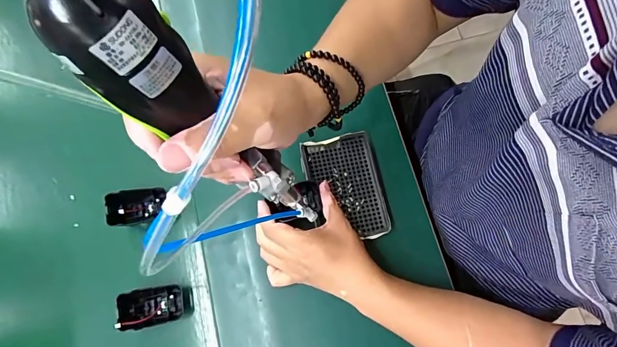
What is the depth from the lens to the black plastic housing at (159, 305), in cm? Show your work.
Edge pixels: (116, 313), (193, 303)
Physical size across the line of sight ≈ 9.3 cm
Apparent size = √((193 − 116)² + (313 − 303)²) = 78 px
Focal length ≈ 340 px
Depth = focal length × physical size ÷ apparent size = 340 × 9.3 ÷ 78 = 40.5 cm
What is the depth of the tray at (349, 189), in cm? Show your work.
Edge pixels: (335, 136), (362, 240)
Physical size across the line of sight ≈ 14.2 cm
Apparent size = √((362 − 335)² + (240 − 136)²) = 107 px
Depth = focal length × physical size ÷ apparent size = 340 × 14.2 ÷ 107 = 45.1 cm
